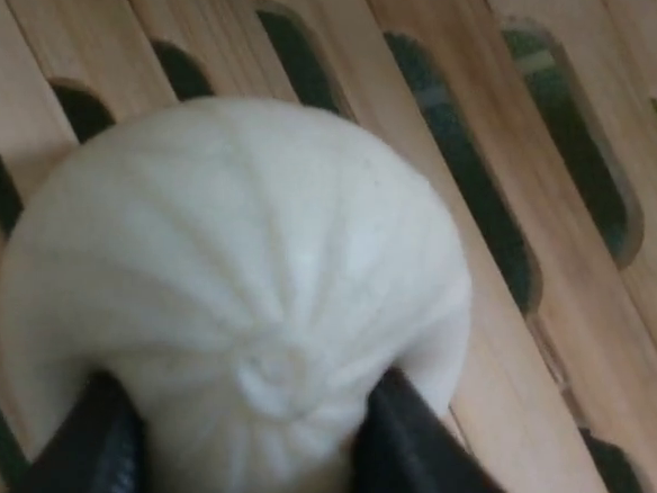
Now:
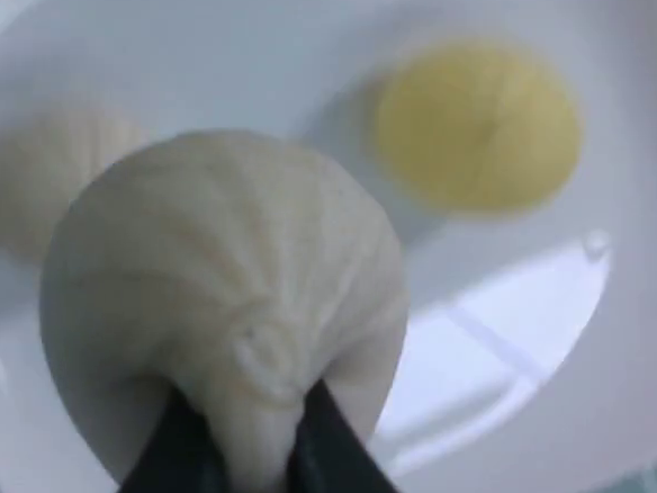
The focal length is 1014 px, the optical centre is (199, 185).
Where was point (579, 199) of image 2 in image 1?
out of view
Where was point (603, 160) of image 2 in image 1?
out of view
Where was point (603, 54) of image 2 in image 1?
out of view
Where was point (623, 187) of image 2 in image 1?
out of view
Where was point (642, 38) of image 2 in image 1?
out of view
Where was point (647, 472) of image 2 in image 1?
out of view
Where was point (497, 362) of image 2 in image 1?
out of view
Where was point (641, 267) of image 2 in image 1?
out of view
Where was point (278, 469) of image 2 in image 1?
on the gripper
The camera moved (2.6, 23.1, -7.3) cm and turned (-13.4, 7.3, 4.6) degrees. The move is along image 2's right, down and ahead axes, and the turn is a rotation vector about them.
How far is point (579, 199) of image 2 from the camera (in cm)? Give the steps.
Match in image 1: out of view, so can't triangulate
Estimated depth ≈ 31.7 cm
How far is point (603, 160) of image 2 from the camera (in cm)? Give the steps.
Match in image 1: out of view, so can't triangulate
Estimated depth ≈ 31.9 cm
